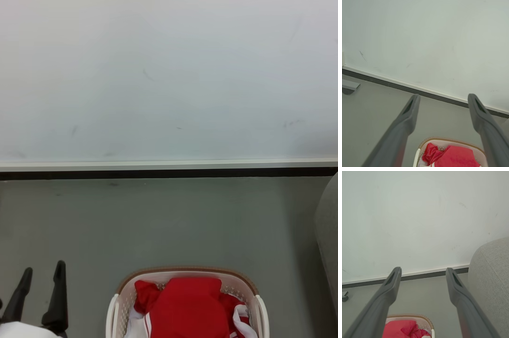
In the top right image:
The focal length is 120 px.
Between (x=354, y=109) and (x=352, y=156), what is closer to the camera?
(x=352, y=156)

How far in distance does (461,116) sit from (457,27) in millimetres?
551

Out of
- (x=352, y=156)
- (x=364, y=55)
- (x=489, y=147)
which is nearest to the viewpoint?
(x=489, y=147)

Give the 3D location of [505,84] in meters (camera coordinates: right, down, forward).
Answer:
(0.510, 0.007, 0.702)

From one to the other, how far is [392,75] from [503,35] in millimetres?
663

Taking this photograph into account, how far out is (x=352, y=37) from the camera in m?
0.675

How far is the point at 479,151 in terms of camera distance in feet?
1.483

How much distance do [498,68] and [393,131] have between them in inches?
29.02

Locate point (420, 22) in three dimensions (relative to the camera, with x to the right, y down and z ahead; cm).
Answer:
(-2.1, -29.0, 58.4)

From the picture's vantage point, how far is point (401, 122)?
7.7cm

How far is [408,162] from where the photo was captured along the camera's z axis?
496 millimetres

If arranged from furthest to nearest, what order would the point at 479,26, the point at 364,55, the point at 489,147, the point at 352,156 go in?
the point at 364,55
the point at 479,26
the point at 352,156
the point at 489,147

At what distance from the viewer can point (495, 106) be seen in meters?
0.815

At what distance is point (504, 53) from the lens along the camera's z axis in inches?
23.47

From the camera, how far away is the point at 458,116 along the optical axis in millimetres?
770

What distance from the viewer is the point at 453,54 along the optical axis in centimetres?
64.5

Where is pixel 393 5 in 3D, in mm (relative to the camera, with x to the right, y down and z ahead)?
(-142, -352, 559)

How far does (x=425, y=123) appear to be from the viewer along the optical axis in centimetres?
67.4

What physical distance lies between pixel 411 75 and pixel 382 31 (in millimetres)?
279

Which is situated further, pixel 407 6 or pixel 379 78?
pixel 379 78

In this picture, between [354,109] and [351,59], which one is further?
[351,59]

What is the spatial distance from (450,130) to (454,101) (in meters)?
0.224

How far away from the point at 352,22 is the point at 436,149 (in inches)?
27.95
